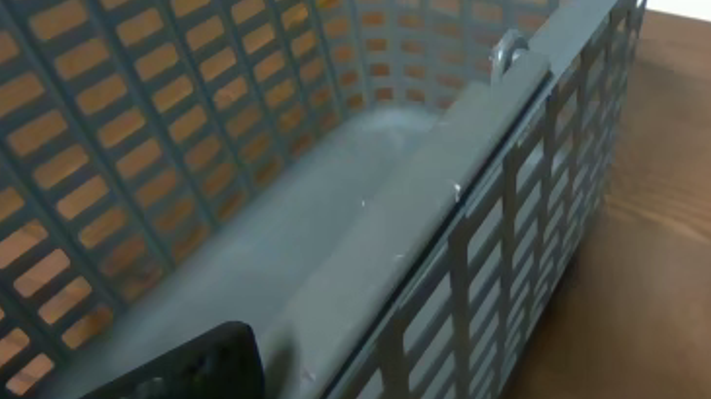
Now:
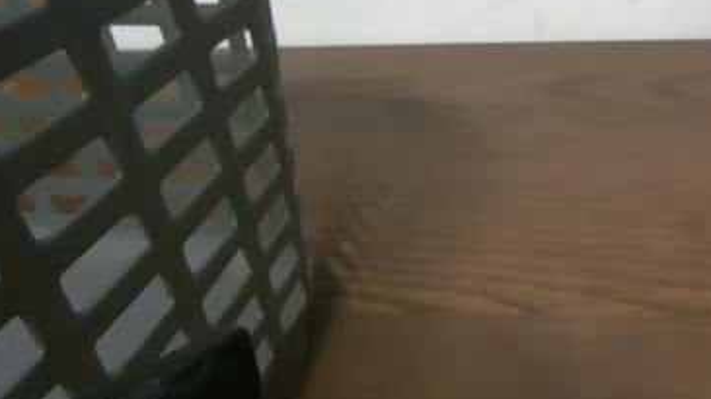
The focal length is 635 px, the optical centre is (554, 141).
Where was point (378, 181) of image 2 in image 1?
[620, 124]
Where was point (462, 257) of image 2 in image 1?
[677, 196]
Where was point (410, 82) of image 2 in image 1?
[644, 44]
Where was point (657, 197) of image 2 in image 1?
out of view
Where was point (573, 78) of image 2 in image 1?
out of view
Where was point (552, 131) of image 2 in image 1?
out of view
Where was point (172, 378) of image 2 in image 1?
on the gripper
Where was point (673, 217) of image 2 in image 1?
out of view
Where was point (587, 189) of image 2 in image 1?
out of view
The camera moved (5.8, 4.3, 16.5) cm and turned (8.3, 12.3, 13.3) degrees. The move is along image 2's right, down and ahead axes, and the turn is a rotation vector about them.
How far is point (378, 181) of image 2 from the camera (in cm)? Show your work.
Match in image 1: (620, 124)
Lens distortion: small
With the camera's turn undone = (620, 124) rotated by (-8.3, -12.3, -13.3) degrees = (489, 217)
Disparity in x = 489 − 378 = 111 px
Pixels from centre = 489 − 554 = -65 px
Depth = (focal length × move right − pixels from centre × move ahead) ÷ disparity = (635 × 5.8 − (-65) × 16.5) ÷ 111 = (3683 − (-1072.5)) ÷ 111 = 4755.5 ÷ 111 = 42.8 cm
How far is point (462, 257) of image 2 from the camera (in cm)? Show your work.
Match in image 1: (677, 196)
Lens distortion: small
With the camera's turn undone = (677, 196) rotated by (-8.3, -12.3, -13.3) degrees = (561, 274)
Disparity in x = 561 − 462 = 99 px
Pixels from centre = 561 − 554 = 7 px
Depth = (focal length × move right − pixels from centre × move ahead) ÷ disparity = (635 × 5.8 − 7 × 16.5) ÷ 99 = (3683 − 115.5) ÷ 99 = 3567.5 ÷ 99 = 36.0 cm
